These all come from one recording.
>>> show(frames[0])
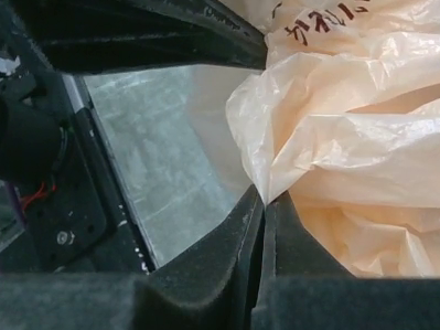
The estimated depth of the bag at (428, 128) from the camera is 120 mm.
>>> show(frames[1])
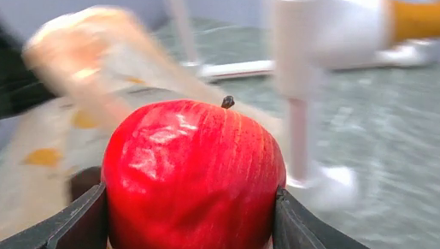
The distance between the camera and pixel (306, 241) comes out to 92 mm.
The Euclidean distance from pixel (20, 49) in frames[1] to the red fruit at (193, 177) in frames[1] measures 261 mm.
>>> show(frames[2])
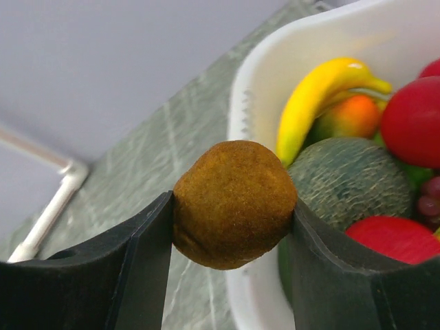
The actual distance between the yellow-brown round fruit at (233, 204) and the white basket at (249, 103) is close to 202 mm.
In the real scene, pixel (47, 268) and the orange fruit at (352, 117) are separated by 328 mm, point to point.
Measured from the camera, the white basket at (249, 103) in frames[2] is 302 mm away.
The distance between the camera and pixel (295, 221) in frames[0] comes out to 110 mm.
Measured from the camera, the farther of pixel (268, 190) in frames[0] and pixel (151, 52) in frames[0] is pixel (151, 52) in frames[0].
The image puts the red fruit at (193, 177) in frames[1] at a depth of 119 mm.
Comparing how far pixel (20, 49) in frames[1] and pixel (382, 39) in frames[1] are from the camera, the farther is pixel (20, 49) in frames[1].
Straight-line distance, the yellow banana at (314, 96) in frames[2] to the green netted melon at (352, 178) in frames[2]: 107 mm.
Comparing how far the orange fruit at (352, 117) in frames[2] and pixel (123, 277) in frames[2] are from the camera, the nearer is pixel (123, 277) in frames[2].
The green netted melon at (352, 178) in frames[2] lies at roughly 238 mm from the camera.
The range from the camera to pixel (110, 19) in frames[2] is 467 mm.
